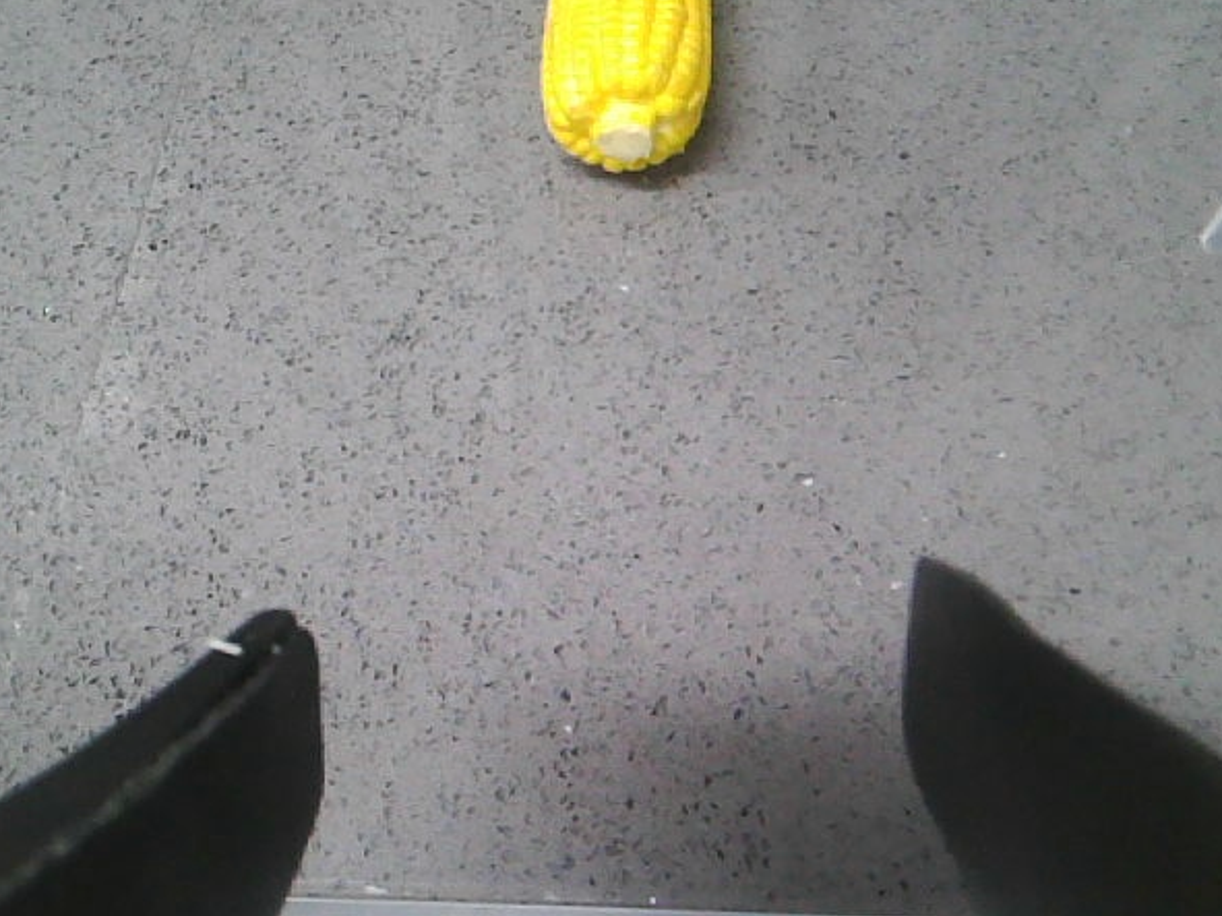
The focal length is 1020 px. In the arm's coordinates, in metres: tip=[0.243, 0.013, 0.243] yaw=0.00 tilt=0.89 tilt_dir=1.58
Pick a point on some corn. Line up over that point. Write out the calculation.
Corn: pixel (627, 40)
Where the gripper would land: (638, 836)
Offset right in the image ≈ 0.004 m
Offset up in the image ≈ 0.202 m
Image right, in the arm's axes = (cos(yaw), sin(yaw)) = (cos(0.00), sin(0.00)) = (1.000, 0.000)
Image up, in the arm's axes = (-sin(yaw), cos(yaw)) = (0.000, 1.000)
Move = offset right · image right + offset up · image up = 0.004 · (1.000, 0.000) + 0.202 · (0.000, 1.000) = (0.004, 0.202) m
Target = tip + move = (0.243, 0.013) + (0.004, 0.202) = (0.247, 0.215) m
Length of the move = √(0.004² + 0.202²) = 0.202 m
Lined up already (within 0.02 m)? 0.202 ≥ 0.02, so no
